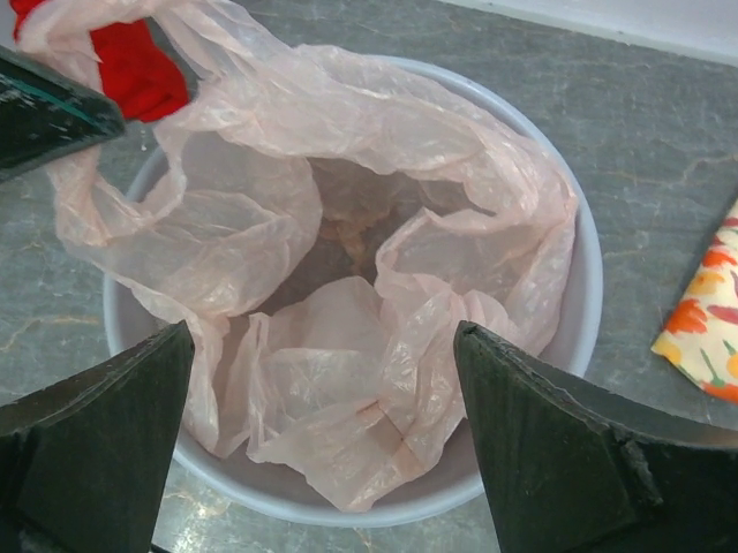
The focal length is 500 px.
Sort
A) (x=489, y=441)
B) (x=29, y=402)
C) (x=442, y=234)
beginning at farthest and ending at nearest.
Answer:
(x=442, y=234)
(x=489, y=441)
(x=29, y=402)

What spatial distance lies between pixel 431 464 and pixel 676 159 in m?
0.51

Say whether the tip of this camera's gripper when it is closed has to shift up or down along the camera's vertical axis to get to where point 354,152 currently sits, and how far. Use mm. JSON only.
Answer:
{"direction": "up", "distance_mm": 73}

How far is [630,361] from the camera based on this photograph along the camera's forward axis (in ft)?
1.62

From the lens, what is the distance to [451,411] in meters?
0.21

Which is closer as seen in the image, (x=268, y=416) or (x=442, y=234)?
(x=268, y=416)

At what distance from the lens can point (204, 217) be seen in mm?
236

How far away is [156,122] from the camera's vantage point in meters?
0.59

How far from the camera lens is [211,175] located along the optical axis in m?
0.23

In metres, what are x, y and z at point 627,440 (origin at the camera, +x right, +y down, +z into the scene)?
(0.035, 0.022, 0.070)

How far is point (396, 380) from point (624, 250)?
16.15 inches

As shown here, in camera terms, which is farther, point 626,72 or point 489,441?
point 626,72

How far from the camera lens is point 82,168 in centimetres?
17.9

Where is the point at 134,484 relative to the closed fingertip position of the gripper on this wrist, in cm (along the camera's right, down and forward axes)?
(-3.6, 2.7, -4.7)

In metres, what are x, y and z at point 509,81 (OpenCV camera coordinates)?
(0.164, -0.231, 0.604)

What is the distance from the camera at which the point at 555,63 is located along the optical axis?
0.61m

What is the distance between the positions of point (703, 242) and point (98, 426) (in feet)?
1.95

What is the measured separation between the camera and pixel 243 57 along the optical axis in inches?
8.16

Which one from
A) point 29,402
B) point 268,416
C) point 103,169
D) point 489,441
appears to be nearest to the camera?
point 29,402

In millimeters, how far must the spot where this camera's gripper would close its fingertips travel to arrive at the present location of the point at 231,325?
112

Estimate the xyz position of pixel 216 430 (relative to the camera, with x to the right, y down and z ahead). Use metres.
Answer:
(-0.070, 0.070, 0.222)

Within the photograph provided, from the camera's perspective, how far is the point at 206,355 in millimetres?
225

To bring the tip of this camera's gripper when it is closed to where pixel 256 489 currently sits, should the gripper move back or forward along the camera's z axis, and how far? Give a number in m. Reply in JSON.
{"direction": "forward", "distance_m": 0.061}

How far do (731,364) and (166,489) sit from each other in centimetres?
51.6

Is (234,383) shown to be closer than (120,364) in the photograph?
No

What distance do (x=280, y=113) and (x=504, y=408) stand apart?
0.528 ft

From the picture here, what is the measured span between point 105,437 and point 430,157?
183 millimetres
